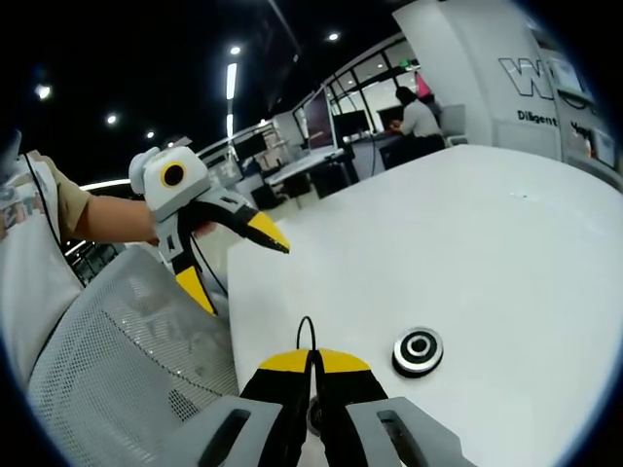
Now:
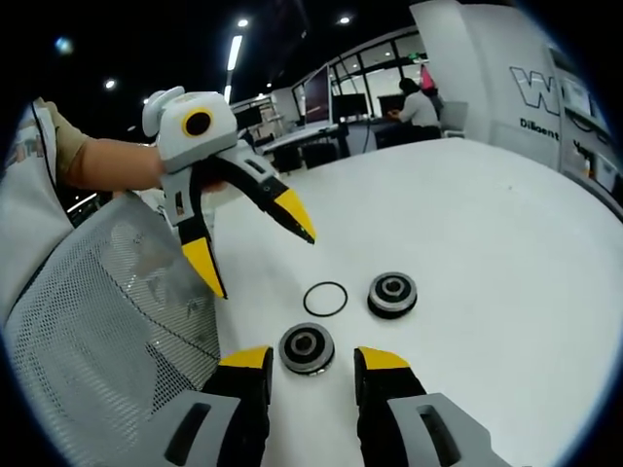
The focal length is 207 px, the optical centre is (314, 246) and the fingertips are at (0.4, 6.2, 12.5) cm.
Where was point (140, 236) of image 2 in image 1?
[149, 287]
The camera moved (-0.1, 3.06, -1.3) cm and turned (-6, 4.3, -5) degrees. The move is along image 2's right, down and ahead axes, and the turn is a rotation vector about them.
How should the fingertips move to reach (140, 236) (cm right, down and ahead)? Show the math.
Same point in image 1: (149, 287)
Lens distortion: too large to triangulate
Estimated depth ≈ 19.8 cm
Right of the camera ≈ -22.6 cm
Down from the camera ≈ -1.2 cm
Offset = (right, down, depth) − fingertips = (-22.6, -1.2, 19.8) − (0.4, 6.2, 12.5) = (-23.0, -7.4, 7.3) cm
Between the fingers? no
